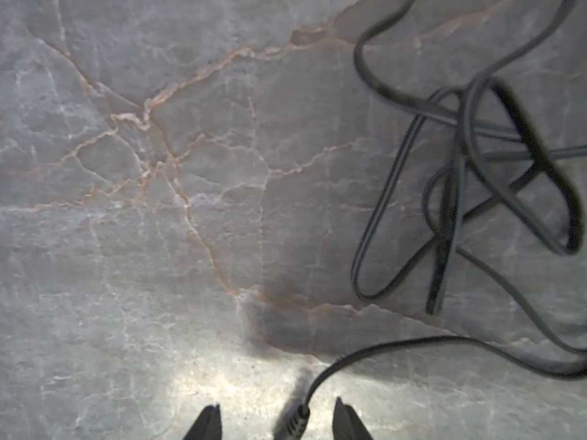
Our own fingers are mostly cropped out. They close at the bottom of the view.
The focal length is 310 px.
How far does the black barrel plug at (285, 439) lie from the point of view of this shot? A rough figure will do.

approx. 12 cm

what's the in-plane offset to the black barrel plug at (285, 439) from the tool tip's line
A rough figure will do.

right by 0 cm, down by 3 cm

